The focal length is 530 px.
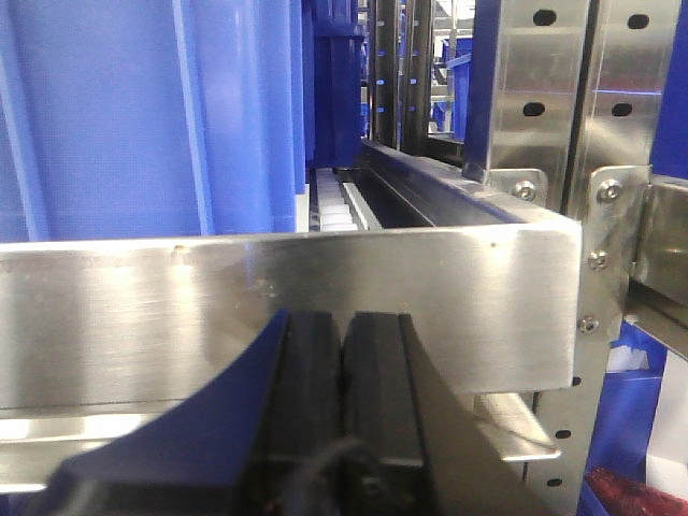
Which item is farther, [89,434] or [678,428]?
[678,428]

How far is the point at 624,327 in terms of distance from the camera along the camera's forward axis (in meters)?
0.427

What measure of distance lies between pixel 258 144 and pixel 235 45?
1.58 inches

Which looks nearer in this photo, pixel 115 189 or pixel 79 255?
pixel 79 255

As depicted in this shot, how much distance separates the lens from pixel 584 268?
34.7 cm

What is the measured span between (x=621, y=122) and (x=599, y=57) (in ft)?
0.137

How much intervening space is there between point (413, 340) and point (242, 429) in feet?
0.144

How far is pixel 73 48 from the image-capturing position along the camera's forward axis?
0.183 m

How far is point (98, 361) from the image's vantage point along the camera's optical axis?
0.199 meters

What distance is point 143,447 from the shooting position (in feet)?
0.206

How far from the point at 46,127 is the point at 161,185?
0.046m

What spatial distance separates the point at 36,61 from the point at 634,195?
1.075 ft

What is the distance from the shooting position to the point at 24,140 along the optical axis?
195 mm

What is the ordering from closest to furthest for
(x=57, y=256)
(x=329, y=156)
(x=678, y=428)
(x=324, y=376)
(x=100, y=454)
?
1. (x=100, y=454)
2. (x=324, y=376)
3. (x=57, y=256)
4. (x=329, y=156)
5. (x=678, y=428)

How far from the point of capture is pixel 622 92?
306 mm

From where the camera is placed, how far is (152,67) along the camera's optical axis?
7.63 inches

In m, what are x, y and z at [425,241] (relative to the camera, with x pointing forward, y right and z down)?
(0.199, 0.035, 0.003)

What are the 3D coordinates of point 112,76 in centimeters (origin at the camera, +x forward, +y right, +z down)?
(19.1, -7.8, -5.6)

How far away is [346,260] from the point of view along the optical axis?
198mm

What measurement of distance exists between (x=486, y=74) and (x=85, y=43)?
0.212 m

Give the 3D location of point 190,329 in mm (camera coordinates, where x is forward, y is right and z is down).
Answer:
(199, -53, 35)

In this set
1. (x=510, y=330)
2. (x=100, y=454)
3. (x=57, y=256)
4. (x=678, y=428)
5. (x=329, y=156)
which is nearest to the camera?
(x=100, y=454)

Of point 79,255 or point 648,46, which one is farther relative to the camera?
point 648,46
